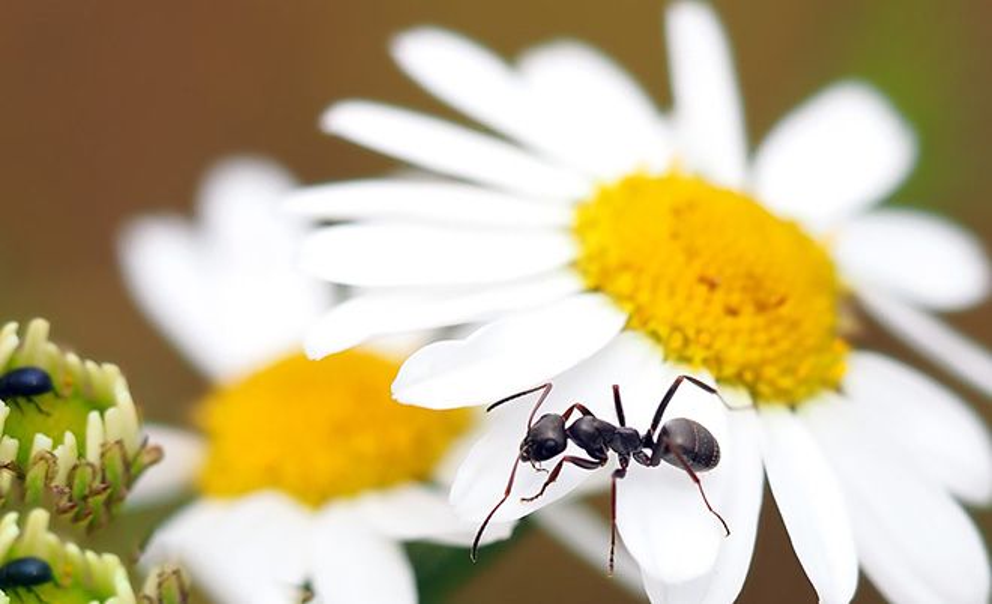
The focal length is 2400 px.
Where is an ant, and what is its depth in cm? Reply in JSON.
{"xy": [612, 439], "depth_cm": 8.8}
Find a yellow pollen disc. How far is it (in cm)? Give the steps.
Location: (320, 431)
Endpoints: (206, 434), (468, 422)
Apparent span = √((468 - 206)² + (434 - 422)²) = 262 px
Actual span ≈ 1.1 cm
Depth = focal length · actual span / apparent span = 2400 · 1.1 / 262 = 10.1 cm
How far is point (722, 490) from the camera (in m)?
0.09
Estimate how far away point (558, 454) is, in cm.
8.7
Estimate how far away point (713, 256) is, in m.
0.10
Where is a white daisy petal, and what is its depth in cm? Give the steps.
Location: (423, 203)
Endpoints: (290, 197), (570, 212)
Apparent span = √((570 - 290)² + (212 - 197)²) = 280 px
Actual span ≈ 1.1 cm
Depth = focal length · actual span / apparent span = 2400 · 1.1 / 280 = 9.4 cm
